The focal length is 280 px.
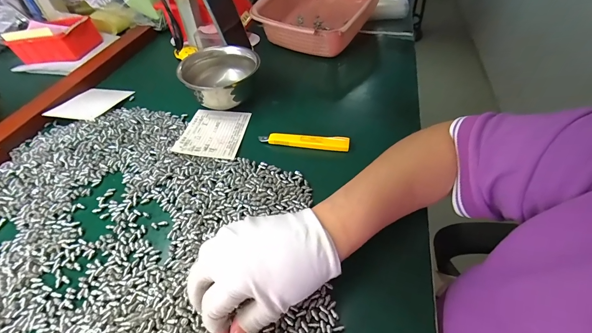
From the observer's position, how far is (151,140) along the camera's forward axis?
0.417 m

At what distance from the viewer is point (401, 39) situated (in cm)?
61.4

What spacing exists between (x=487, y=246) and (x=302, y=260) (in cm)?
35.3

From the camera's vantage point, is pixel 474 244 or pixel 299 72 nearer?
pixel 474 244

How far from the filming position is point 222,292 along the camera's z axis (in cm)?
21.1

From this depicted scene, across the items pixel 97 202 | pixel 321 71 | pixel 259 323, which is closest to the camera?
pixel 259 323

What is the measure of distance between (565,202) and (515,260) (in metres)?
0.059

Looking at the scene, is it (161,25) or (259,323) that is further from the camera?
(161,25)

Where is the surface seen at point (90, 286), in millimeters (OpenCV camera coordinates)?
(-204, 120, 279)

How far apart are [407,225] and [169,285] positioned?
258 millimetres

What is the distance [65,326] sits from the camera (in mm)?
254

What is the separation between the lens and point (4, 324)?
0.843 feet

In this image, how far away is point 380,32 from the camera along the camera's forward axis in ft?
2.106

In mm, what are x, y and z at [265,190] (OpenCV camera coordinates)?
(-37, 30, 347)

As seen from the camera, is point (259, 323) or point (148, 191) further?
point (148, 191)

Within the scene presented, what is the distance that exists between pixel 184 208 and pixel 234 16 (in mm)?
389

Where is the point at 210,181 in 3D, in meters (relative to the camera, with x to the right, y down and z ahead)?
(-0.110, 0.019, 0.360)

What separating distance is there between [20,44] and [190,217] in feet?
1.795

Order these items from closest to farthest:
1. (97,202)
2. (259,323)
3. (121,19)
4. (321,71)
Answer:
(259,323)
(97,202)
(321,71)
(121,19)

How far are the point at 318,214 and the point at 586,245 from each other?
0.183m

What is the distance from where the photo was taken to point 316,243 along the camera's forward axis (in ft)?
0.738

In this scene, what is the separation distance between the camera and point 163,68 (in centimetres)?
71.1

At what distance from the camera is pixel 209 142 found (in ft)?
1.349
